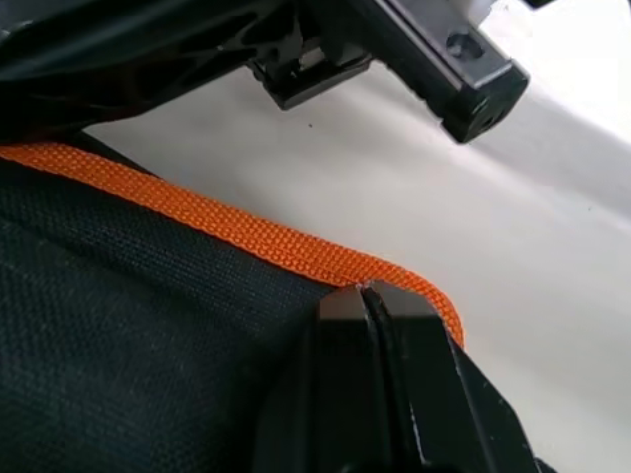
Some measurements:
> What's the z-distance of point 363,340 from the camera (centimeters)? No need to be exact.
7cm
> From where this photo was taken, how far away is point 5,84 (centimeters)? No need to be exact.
8cm
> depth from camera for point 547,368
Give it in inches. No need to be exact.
5in
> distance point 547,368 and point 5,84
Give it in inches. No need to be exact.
5in
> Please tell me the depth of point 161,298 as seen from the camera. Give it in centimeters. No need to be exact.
9cm
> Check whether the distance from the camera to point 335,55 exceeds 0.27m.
no
